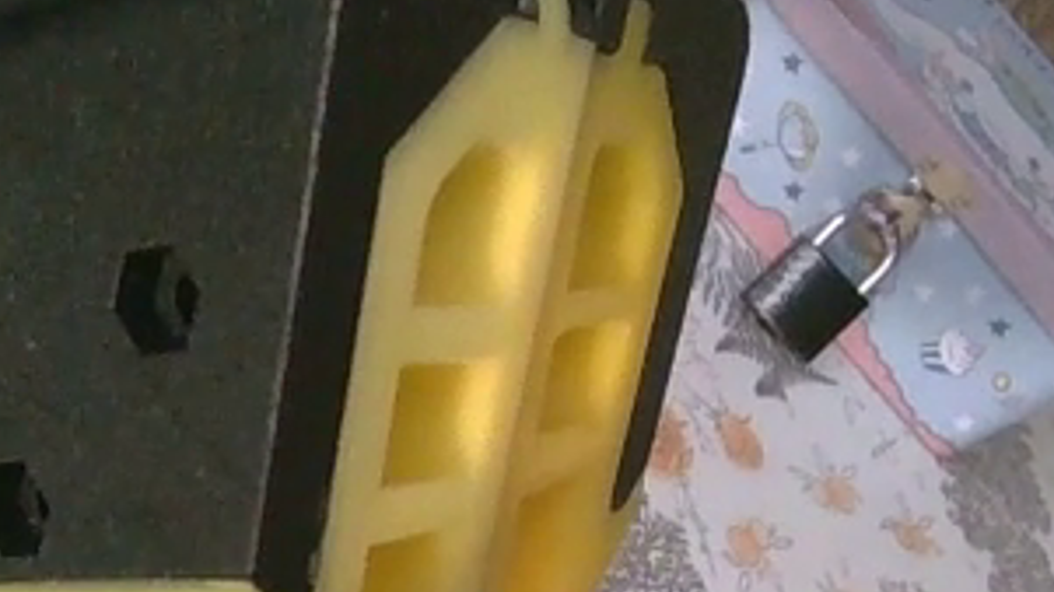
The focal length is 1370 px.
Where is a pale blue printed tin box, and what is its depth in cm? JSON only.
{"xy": [891, 71], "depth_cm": 42.2}
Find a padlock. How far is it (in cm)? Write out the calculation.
Pixel: (800, 299)
Edge pixels: (771, 333), (892, 212)
Size in the image = sqrt((892 - 771)**2 + (333 - 212)**2) = 171 px
Physical size ~ 5.6 cm
Distance = focal length * physical size / size in the image = 1370 * 5.6 / 171 = 44.9 cm
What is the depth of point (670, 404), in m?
0.406
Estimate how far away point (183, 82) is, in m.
0.069
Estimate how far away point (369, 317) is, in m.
0.072
